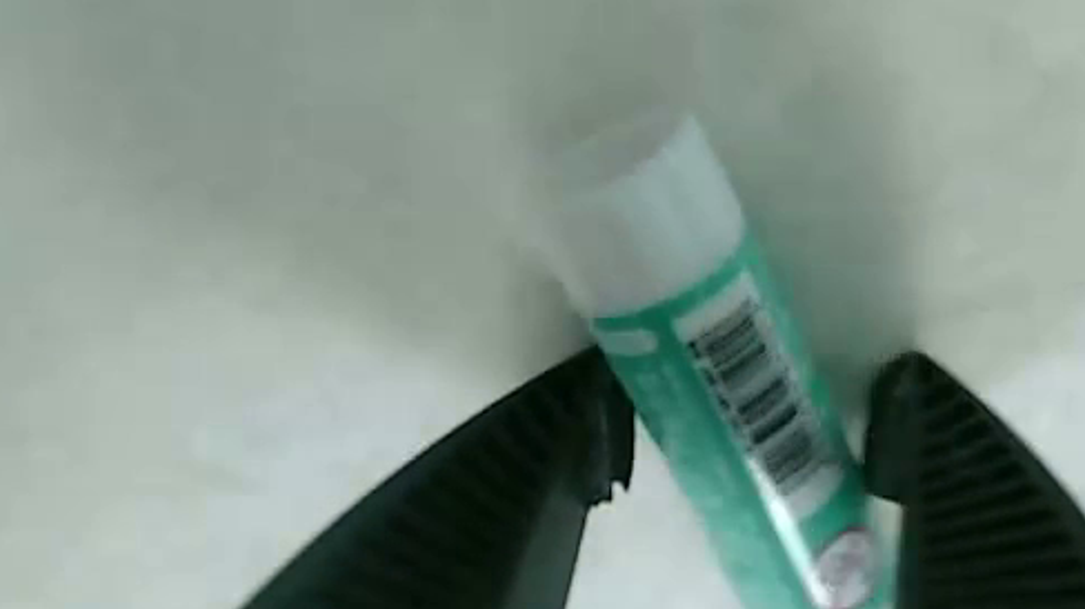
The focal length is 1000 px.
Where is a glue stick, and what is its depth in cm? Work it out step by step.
Pixel: (703, 323)
Edge pixels: (641, 416), (800, 336)
Apparent span = √((800 − 641)² + (416 − 336)²) = 178 px
True span ≈ 2.3 cm
Distance = focal length × true span / apparent span = 1000 × 2.3 / 178 = 12.9 cm
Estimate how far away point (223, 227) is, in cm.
12.7
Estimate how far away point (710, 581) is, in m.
0.16
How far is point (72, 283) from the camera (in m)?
0.13
